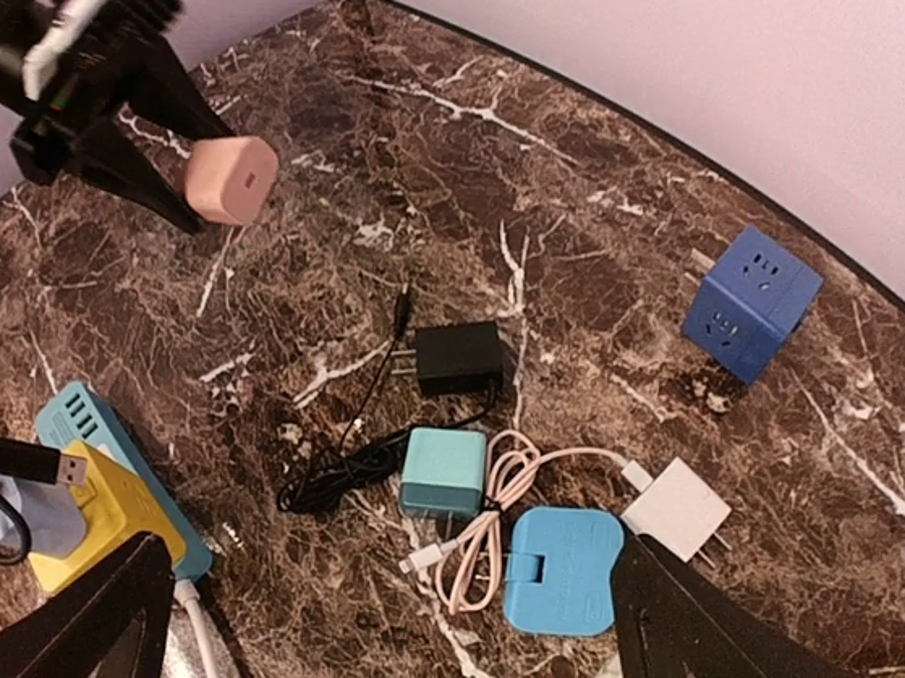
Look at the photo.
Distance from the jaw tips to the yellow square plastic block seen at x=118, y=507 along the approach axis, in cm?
9 cm.
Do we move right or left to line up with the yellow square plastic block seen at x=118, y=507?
Left.
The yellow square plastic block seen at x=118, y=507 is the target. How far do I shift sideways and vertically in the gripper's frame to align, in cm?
Left 12 cm, down 9 cm.
